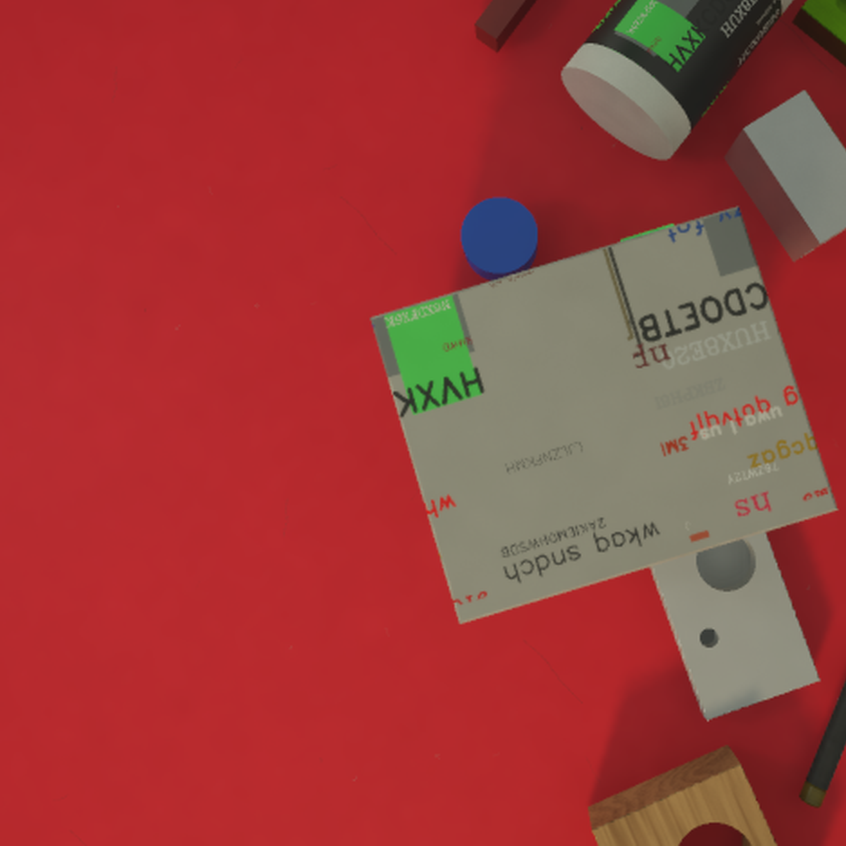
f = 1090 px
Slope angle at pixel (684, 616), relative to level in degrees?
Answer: 0
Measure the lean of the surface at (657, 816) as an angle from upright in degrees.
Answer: 90
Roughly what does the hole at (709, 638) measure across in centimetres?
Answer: 1
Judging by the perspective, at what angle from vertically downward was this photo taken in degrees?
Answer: 6
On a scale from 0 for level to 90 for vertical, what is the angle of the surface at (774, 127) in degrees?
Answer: 0
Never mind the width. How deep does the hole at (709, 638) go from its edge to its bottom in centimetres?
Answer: 1
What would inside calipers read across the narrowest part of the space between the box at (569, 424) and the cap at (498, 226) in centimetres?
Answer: 3
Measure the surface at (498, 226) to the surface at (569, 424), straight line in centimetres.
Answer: 23
